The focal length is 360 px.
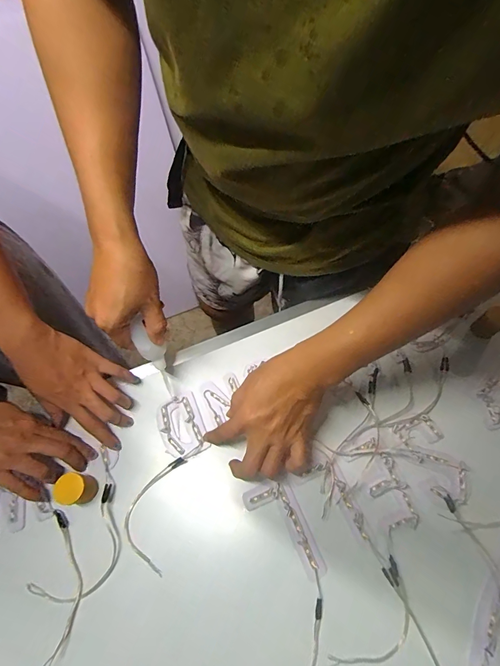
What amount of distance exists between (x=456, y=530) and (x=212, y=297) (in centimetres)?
52.4

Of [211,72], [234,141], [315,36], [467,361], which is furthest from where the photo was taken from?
[467,361]

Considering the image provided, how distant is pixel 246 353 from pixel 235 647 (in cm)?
33.4

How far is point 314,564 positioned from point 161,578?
0.174 meters

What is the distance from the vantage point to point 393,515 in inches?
16.65

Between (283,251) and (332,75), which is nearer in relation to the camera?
(332,75)

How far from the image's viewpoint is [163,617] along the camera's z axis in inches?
15.54

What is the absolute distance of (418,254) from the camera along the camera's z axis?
342 mm

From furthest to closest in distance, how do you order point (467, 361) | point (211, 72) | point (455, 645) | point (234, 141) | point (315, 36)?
point (467, 361)
point (455, 645)
point (234, 141)
point (211, 72)
point (315, 36)

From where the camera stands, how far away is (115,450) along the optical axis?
461 mm

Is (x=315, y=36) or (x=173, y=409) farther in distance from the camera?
(x=173, y=409)

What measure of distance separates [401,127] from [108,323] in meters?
0.314

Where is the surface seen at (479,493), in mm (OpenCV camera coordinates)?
(271, 190, 426)

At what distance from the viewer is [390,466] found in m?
0.442

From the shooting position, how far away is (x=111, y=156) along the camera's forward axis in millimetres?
351

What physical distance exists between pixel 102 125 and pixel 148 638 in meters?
0.520

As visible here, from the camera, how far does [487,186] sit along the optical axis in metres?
0.299

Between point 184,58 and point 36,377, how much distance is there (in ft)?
1.134

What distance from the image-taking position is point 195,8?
0.219m

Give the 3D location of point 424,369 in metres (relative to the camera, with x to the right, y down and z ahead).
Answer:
(0.239, 0.050, 0.497)

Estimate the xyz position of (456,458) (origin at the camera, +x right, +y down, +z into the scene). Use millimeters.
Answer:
(252, 154, 441)

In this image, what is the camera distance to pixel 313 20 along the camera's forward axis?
204 millimetres

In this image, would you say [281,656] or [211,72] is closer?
[211,72]
